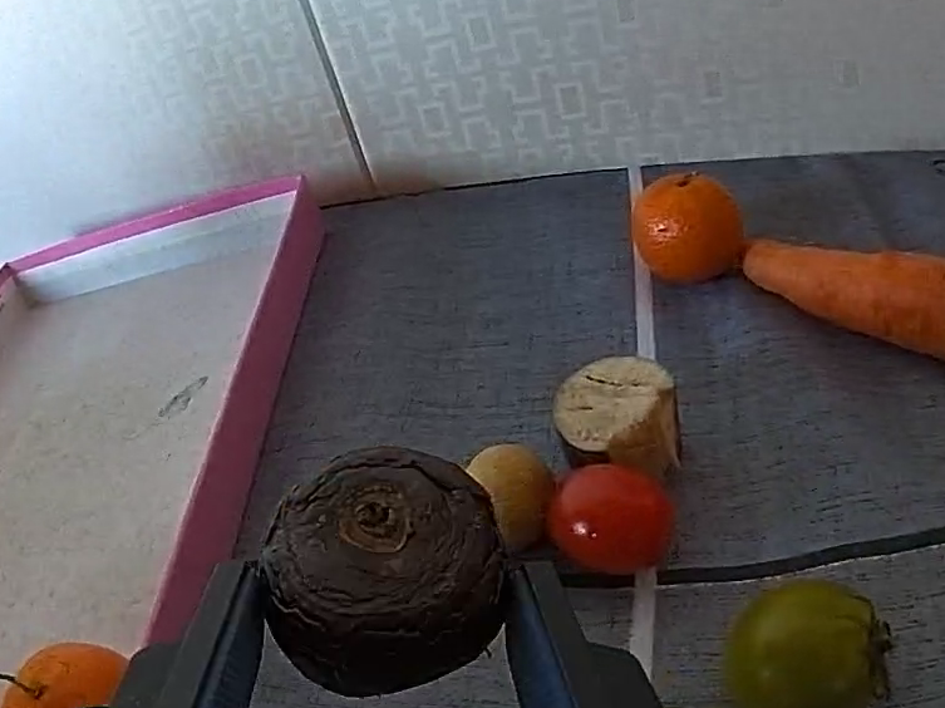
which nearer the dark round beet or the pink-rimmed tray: dark round beet
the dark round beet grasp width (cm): 3.6
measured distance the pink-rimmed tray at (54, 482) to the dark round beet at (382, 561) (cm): 20.4
